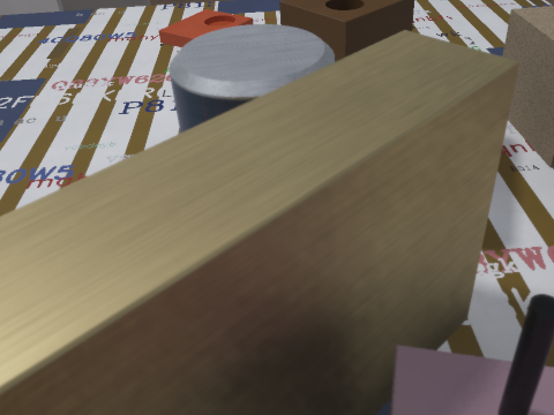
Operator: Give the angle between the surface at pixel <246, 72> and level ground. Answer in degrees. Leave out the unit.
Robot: 0
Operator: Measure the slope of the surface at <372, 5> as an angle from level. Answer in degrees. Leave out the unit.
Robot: 2
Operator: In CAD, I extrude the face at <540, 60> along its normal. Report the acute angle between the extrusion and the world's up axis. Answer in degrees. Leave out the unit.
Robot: 90
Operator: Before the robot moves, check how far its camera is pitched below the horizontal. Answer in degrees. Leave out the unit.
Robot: 38
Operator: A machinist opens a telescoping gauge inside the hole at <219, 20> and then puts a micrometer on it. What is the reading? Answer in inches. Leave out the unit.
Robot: 1.3
